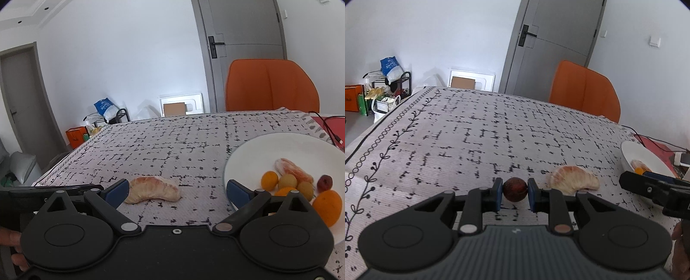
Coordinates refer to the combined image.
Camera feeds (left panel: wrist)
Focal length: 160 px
depth of the pomelo segment near [293, 170] Answer: 16.9 cm
depth from camera for the white plate near [269, 146] Answer: 22.3 cm
How far away from the viewer does the spot at [211, 43] sit? Answer: 131.4 cm
Work out how far the spot at [303, 132] is from the camera's viewpoint. Answer: 27.5 cm
From the camera, how far is the spot at [268, 146]? Answer: 22.3 cm
Checking: how far is the spot at [211, 7] from my camera right now? Answer: 111.7 cm
Of the two, the spot at [296, 140] and the spot at [211, 8], which is closest to the camera? Answer: the spot at [296, 140]
